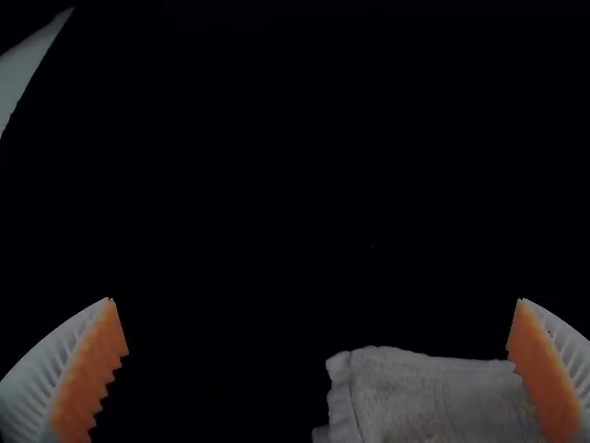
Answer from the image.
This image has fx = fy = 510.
<question>What's the distance from my viewpoint to pixel (407,358)?</question>
<answer>253 millimetres</answer>
<question>If you stretched a string from pixel (333,390) straight to pixel (487,424), how long would it be?</question>
<answer>80 millimetres</answer>
<question>Report the depth value at pixel (475,403).</question>
<answer>232 millimetres</answer>
<question>How far does pixel (425,360) lie from the point of view of this shot?</question>
<answer>252 millimetres</answer>
<question>Checking: how far is pixel (425,360) from pixel (475,403)?</question>
<answer>37 millimetres</answer>
